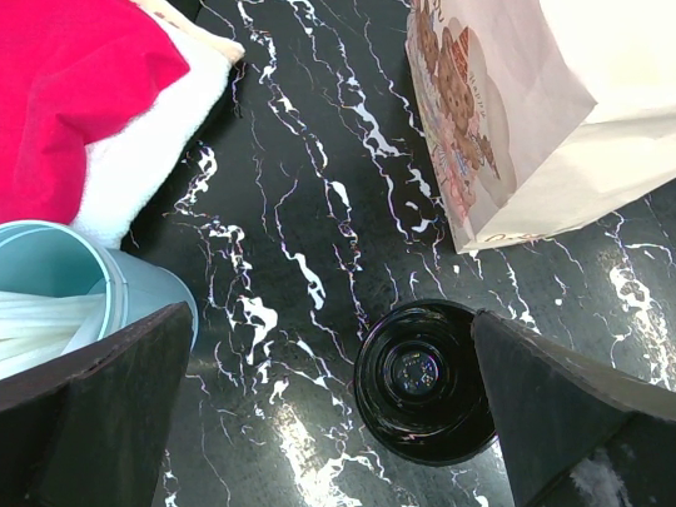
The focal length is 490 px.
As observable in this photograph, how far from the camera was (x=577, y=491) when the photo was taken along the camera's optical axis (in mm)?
87

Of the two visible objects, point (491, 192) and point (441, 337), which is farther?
point (441, 337)

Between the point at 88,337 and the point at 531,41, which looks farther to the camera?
the point at 88,337

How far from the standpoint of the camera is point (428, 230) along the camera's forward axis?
430mm

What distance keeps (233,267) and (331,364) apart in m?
0.12

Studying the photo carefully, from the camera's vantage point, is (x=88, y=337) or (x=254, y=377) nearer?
(x=88, y=337)

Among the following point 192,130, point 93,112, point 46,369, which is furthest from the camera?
point 192,130

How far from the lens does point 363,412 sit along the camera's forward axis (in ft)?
0.87

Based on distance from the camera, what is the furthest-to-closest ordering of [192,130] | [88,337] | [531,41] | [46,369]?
[192,130], [88,337], [531,41], [46,369]

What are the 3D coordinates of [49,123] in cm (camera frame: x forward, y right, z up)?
(37.3, -22.1, 10.0)

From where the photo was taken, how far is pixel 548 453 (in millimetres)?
98

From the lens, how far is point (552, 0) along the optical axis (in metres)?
0.18

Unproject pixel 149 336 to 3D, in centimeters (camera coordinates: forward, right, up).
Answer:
(11.5, -4.5, -2.0)

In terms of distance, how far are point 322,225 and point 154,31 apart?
0.22 m

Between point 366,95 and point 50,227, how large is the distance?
0.957ft

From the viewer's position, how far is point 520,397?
0.11 meters

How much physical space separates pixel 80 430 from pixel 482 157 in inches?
10.18

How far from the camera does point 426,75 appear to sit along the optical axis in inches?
14.37

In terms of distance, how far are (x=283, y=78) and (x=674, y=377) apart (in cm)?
43.2

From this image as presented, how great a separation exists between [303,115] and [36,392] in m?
0.41

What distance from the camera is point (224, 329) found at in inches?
16.53

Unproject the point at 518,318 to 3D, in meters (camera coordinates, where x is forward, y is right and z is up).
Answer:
(0.412, 0.154, -0.055)

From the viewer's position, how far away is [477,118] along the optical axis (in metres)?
0.28
